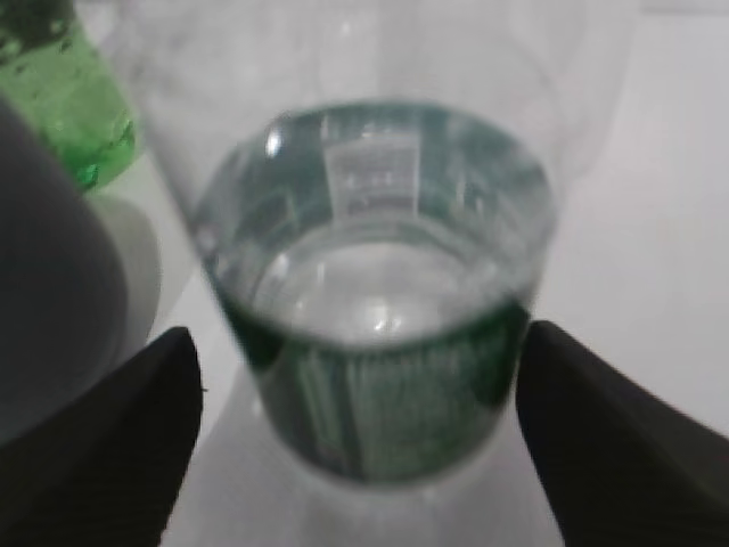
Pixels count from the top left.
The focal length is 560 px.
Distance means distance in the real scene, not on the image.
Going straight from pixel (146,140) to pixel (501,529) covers 8in.
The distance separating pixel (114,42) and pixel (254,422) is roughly 10in.
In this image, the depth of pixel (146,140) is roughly 9in.
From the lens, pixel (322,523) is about 5in away.
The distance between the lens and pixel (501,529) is 5in.
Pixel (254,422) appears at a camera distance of 6in.
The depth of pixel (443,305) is 7in.
